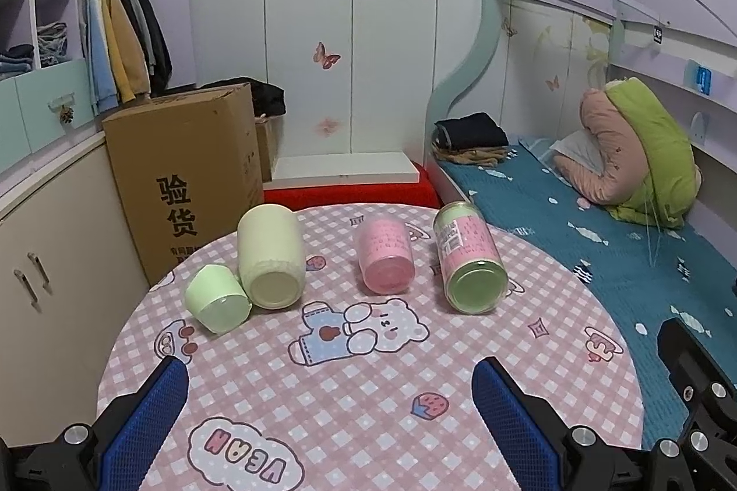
Suppose the pink cup @ [383, 240] is pushed on its left side, camera view. Does it slide toward the light green cup @ [214, 298]?
no
If someone meant to list the pink cup @ [383, 240] and the light green cup @ [214, 298] from right to left but mistakenly went left to right, which would they name first, the light green cup @ [214, 298] or the pink cup @ [383, 240]?
the light green cup
